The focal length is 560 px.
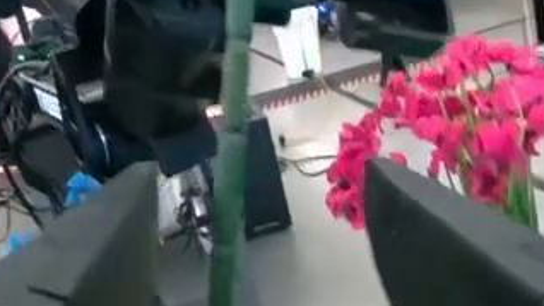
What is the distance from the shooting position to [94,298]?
70 mm

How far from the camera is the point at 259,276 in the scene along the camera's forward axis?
2.38 metres

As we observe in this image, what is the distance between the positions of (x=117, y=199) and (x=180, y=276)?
2204 mm

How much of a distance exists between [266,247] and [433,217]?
2.54m

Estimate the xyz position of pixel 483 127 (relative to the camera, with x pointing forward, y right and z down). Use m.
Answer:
(0.358, 0.127, -0.017)

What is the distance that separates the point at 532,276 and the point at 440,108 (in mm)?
329

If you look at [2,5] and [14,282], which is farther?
[2,5]

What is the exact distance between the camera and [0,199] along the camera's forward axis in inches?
68.36

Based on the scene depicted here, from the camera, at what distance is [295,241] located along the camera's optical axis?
2.57m

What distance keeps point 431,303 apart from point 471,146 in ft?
0.94

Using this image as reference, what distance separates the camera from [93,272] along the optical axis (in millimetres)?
67

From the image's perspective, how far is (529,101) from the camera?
14.79 inches

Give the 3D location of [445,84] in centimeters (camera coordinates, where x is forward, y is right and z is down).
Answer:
(39.0, 11.6, -4.7)

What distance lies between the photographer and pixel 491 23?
4.77 meters

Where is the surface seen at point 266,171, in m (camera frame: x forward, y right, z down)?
(2.525, -0.035, 0.080)

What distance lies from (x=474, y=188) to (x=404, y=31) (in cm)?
17.0

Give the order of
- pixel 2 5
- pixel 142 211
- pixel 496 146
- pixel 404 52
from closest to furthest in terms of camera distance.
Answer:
1. pixel 142 211
2. pixel 2 5
3. pixel 404 52
4. pixel 496 146

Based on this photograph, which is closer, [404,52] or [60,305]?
[60,305]

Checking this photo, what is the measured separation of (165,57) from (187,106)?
0.106 feet

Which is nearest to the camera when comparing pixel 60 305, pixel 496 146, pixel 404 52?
pixel 60 305

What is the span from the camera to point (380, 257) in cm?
10.3

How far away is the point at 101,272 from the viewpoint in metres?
0.07
